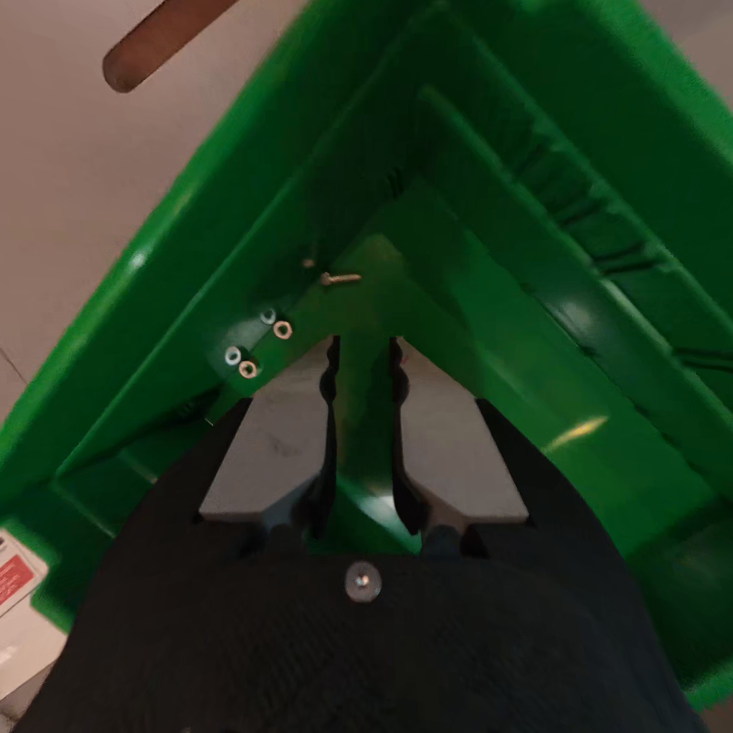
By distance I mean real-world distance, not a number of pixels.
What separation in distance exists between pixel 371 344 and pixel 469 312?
0.057 metres

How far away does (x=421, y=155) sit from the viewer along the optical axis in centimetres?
13.8

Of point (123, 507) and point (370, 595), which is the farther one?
point (123, 507)

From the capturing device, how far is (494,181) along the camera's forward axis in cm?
11.4

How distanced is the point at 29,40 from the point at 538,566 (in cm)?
30.8

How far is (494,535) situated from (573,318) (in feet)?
0.422

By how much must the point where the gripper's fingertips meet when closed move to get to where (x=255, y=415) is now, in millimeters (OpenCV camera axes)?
(-31, 29, -65)

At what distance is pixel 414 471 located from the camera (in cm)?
7.2

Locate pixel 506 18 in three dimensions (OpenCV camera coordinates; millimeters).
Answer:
(32, -80, 71)

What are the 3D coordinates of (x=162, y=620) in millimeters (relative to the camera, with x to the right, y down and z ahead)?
(-30, 37, 45)

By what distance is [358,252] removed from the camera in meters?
0.166

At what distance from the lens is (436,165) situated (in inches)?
5.37

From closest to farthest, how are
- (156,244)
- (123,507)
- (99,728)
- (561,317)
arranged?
1. (99,728)
2. (156,244)
3. (123,507)
4. (561,317)

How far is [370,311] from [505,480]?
0.393 ft

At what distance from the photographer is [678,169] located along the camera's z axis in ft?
0.224

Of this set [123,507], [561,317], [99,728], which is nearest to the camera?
[99,728]

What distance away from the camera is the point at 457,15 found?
7.8 cm

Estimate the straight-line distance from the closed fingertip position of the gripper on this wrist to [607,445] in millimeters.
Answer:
153

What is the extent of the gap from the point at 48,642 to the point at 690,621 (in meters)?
0.423

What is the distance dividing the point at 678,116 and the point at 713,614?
0.741ft

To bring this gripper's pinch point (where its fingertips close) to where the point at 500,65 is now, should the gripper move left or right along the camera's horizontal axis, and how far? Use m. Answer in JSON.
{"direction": "right", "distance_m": 0.035}

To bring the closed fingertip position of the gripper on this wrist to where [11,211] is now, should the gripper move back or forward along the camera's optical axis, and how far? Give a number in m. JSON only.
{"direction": "forward", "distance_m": 0.024}

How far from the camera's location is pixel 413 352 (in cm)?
11.8

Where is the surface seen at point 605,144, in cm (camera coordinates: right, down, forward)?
(5.8, -5.4, 7.5)

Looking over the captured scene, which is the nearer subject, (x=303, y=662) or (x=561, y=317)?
(x=303, y=662)

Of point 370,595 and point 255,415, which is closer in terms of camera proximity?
point 370,595

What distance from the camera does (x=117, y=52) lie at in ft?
0.517
